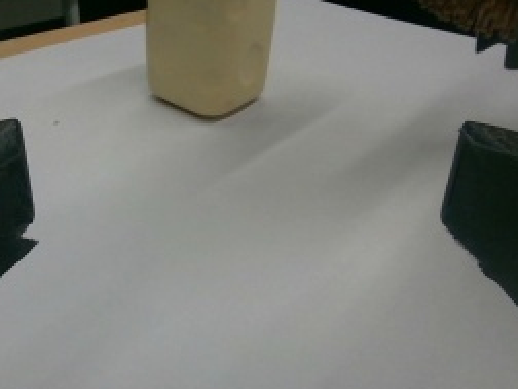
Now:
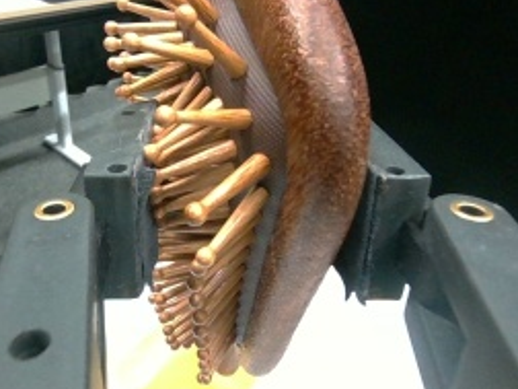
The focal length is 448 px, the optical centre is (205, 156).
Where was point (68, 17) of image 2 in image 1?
out of view
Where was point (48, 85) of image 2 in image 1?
out of view
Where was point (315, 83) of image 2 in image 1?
out of view
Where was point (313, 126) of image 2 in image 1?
out of view
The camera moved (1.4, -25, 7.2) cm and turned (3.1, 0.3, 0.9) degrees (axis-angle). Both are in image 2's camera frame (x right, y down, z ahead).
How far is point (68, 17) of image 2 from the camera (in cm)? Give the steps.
Match in image 1: out of view, so can't triangulate
Depth by eye ≈ 114.0 cm
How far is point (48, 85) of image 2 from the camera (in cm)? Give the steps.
Match in image 1: out of view, so can't triangulate
Depth by eye ≈ 178.4 cm
